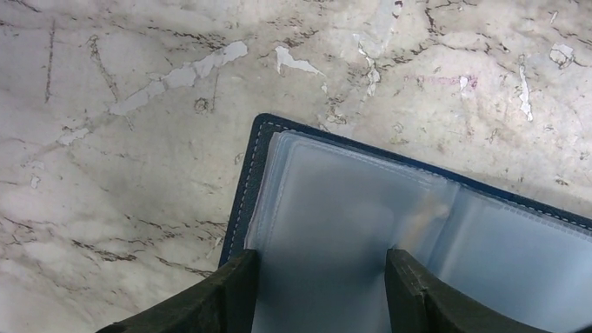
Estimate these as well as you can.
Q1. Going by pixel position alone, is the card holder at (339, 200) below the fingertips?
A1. No.

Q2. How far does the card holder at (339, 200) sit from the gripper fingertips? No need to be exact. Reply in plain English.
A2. The gap from the gripper tips to the card holder at (339, 200) is around 1 inch.

